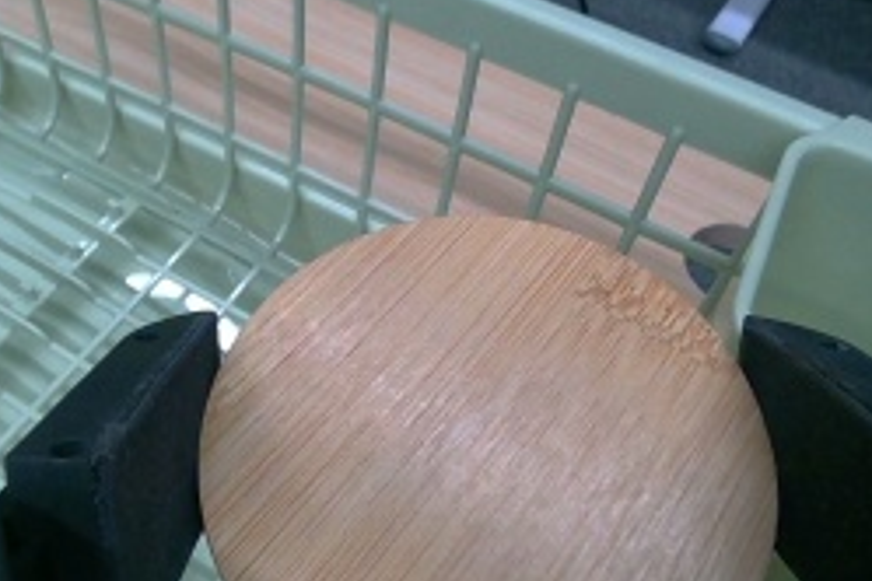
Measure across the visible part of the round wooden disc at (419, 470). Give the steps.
Real span ≈ 6.4 cm
Endpoints: (204, 470), (772, 470)
Apparent span = 772 - 204 = 568 px
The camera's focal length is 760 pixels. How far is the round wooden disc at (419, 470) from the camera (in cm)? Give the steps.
Depth = focal length · real span / apparent span = 760 · 6.4 / 568 = 8.6 cm
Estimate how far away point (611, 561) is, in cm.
8.0
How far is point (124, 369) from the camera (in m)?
0.079
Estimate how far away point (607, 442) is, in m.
0.087
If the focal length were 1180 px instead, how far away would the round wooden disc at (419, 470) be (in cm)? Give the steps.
Depth = focal length · real span / apparent span = 1180 · 6.4 / 568 = 13.3 cm
